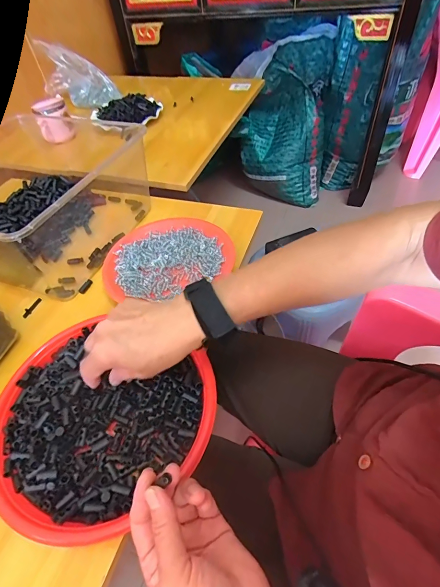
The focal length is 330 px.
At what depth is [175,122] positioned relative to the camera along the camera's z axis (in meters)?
1.26

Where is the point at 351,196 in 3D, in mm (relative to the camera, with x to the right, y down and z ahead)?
(569, -418, 1427)

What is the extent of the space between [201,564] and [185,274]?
348 millimetres

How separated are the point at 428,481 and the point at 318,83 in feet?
4.69

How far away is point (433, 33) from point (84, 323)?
57.00 inches

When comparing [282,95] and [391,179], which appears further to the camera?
[391,179]

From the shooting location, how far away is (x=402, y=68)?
110.0cm

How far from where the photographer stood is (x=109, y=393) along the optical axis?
1.219ft

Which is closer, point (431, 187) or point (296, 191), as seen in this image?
point (296, 191)

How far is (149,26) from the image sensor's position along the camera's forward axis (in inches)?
43.71

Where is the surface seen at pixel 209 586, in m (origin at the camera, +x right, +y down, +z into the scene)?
(-0.007, 0.195, 0.219)

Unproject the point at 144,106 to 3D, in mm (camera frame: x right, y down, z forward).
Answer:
(-196, -481, 850)

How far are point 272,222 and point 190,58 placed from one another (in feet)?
2.43

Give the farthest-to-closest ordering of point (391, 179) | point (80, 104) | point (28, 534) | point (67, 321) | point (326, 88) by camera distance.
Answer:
1. point (391, 179)
2. point (326, 88)
3. point (80, 104)
4. point (67, 321)
5. point (28, 534)

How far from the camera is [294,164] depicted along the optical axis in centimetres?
133.6

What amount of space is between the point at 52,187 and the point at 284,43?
0.97 meters

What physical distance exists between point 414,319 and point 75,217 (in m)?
0.58

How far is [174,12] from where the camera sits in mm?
1067

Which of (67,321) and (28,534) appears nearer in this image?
(28,534)

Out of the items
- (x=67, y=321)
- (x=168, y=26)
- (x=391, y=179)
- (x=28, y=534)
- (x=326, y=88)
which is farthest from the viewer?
(x=391, y=179)

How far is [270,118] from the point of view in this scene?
1369mm

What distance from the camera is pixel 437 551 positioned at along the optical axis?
22.1 cm

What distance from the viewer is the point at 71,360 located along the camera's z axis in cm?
38.1
